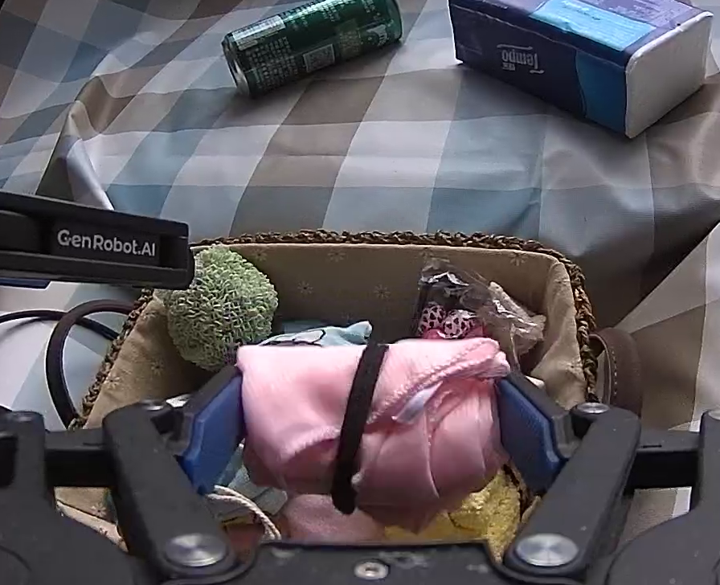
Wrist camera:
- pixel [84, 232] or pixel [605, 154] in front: pixel [84, 232]
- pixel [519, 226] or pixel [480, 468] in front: pixel [480, 468]
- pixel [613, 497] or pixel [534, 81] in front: pixel [613, 497]
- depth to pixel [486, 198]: 32.6 cm
